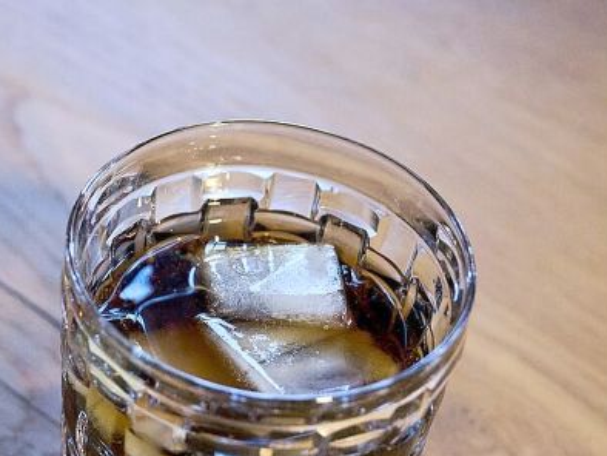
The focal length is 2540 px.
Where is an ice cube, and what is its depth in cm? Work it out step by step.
Pixel: (301, 356)
Opposite edges: (197, 319), (398, 367)
Span in pixels = sqrt((398 - 197)^2 + (367 - 319)^2) = 207 px
Physical span: about 4.3 cm
Depth = focal length * physical span / span in pixels = 2540 * 4.3 / 207 = 52.8 cm
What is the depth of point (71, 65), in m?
0.694
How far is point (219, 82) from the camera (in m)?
0.692
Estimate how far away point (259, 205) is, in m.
0.566
